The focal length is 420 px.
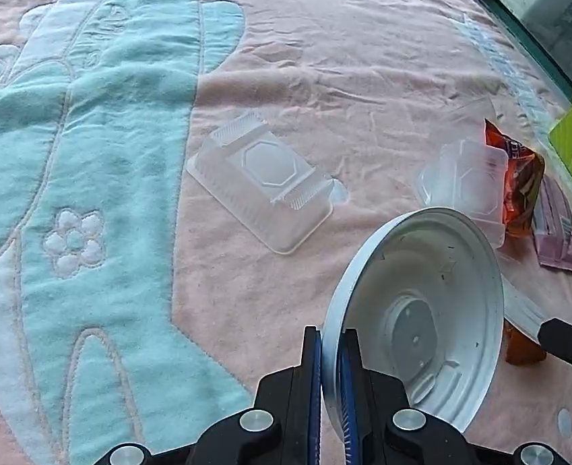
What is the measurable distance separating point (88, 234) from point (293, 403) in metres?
0.169

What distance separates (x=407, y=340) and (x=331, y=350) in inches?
1.87

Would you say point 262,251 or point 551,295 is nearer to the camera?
point 262,251

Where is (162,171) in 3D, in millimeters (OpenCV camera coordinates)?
(-75, -37, 242)

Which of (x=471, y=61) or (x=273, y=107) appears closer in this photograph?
(x=273, y=107)

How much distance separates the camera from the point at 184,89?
276 millimetres

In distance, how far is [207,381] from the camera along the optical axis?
0.621 ft

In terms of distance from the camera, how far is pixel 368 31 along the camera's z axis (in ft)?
1.399

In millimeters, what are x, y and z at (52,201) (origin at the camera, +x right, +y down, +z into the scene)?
(-133, -17, 209)

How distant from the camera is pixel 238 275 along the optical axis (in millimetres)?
225

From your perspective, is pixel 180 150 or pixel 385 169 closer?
pixel 180 150

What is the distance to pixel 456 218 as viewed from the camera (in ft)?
0.475

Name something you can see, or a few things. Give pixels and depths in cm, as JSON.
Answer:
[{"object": "white round lid", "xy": [420, 310], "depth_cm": 14.9}]

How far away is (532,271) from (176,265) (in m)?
0.284

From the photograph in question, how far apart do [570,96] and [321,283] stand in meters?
0.688

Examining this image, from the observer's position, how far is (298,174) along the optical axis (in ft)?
0.806

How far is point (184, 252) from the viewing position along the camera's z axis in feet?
0.726

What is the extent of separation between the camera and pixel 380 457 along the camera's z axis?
0.221 feet
